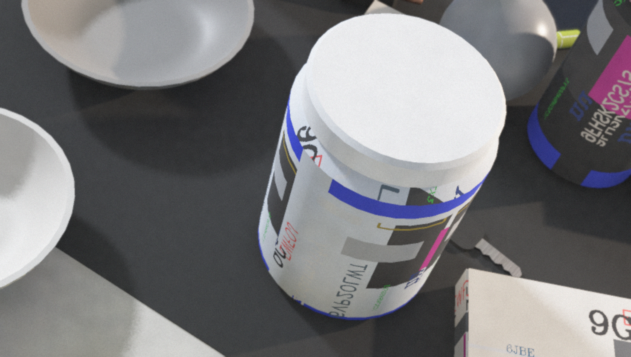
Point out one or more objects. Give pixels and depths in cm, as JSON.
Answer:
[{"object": "key", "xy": [474, 239], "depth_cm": 44.8}]

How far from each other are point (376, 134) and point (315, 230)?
0.059 m

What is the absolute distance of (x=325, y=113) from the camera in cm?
32.1

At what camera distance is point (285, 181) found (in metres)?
0.362

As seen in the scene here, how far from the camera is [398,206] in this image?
32.8cm

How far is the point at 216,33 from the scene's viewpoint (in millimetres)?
490

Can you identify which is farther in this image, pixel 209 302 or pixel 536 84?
pixel 536 84

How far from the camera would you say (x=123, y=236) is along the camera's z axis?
41.5 centimetres

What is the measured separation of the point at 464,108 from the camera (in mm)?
335

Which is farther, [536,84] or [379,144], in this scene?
[536,84]

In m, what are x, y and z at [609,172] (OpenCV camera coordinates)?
(0.157, -0.003, 0.468)

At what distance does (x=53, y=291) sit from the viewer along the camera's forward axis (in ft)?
1.291

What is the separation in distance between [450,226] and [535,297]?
0.083m

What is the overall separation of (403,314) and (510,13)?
0.169 m

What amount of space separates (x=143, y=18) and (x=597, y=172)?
26.4 cm

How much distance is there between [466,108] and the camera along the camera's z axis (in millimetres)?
335

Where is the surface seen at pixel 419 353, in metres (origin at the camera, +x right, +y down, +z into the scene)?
(0.048, 0.082, 0.408)

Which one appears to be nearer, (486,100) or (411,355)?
(486,100)
